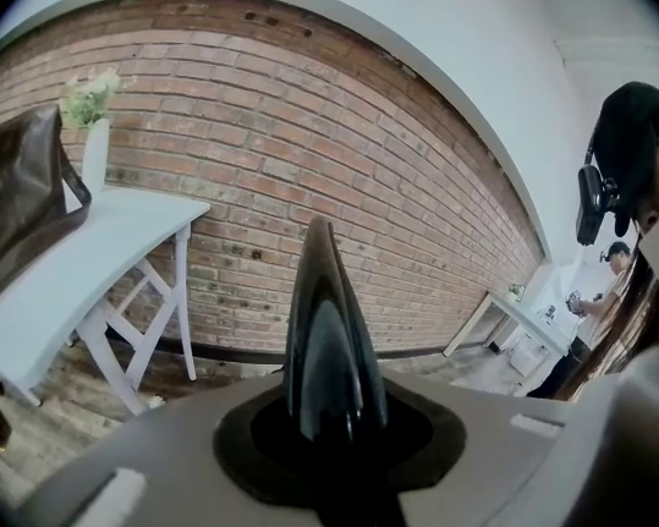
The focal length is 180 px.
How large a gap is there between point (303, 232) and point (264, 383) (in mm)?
597

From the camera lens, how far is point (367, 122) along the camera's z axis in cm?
53.0

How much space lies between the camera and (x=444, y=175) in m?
0.686

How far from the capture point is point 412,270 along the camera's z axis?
877 millimetres

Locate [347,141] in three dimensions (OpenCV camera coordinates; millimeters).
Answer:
(57, -400, 546)

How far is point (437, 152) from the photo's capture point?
0.630m

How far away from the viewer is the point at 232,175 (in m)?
0.503

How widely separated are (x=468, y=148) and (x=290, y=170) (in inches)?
31.46

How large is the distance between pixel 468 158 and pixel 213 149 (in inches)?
40.01

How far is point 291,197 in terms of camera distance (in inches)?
22.91

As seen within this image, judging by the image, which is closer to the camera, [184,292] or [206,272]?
[184,292]

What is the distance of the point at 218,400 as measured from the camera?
0.195 ft

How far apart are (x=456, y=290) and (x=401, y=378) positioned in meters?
1.300

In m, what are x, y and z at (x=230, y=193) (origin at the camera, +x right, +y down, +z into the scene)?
(-0.306, -0.219, 0.523)

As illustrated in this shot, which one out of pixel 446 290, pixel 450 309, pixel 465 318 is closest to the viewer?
pixel 446 290

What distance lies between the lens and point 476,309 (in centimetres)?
131.3

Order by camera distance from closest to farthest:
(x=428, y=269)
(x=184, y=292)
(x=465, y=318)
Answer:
(x=184, y=292)
(x=428, y=269)
(x=465, y=318)

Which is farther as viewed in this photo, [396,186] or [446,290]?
[446,290]

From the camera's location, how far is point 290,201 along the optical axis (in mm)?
587

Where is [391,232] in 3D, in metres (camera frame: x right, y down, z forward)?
(0.259, -0.130, 0.745)

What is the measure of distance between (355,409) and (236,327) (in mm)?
832

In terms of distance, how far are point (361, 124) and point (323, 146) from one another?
0.494 feet

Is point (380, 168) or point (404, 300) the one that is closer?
point (380, 168)
